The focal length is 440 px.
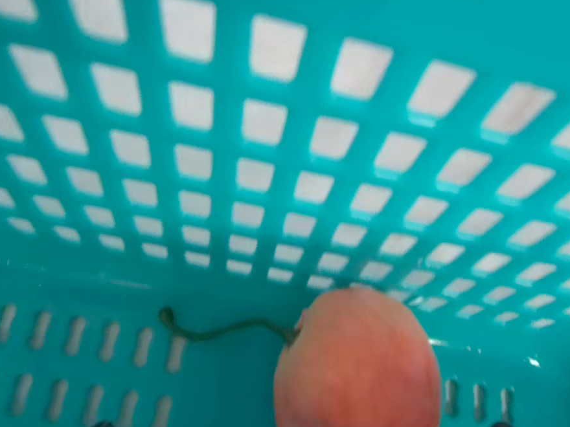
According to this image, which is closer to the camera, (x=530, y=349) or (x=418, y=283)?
(x=418, y=283)

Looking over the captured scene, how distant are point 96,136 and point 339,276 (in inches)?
2.45

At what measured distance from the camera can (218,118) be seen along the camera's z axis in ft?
0.213

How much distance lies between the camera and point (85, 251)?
0.115 meters

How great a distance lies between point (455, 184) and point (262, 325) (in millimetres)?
72

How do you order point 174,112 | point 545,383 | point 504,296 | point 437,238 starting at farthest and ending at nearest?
point 545,383, point 504,296, point 437,238, point 174,112

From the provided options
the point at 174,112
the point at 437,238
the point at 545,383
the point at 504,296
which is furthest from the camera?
the point at 545,383

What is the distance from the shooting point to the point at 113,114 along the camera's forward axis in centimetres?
6.8

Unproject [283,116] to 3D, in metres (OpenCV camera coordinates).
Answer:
(0.000, -0.014, 0.066)

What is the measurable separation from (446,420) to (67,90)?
125 millimetres

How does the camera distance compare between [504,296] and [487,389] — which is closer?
[504,296]

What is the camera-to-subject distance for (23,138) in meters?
0.076

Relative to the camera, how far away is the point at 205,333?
119 millimetres

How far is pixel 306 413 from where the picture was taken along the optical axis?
0.299 ft

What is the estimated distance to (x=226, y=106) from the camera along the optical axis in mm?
62

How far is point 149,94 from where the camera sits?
0.062 m

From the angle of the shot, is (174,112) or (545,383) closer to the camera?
(174,112)

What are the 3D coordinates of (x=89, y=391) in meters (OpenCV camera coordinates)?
(-0.051, 0.044, 0.119)

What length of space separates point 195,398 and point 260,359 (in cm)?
2.0

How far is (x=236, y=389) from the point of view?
12.3 centimetres

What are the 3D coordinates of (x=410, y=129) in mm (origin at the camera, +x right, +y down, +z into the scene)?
(18, -11, 61)

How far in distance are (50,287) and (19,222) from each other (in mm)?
23

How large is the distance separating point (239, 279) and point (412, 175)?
0.199 feet
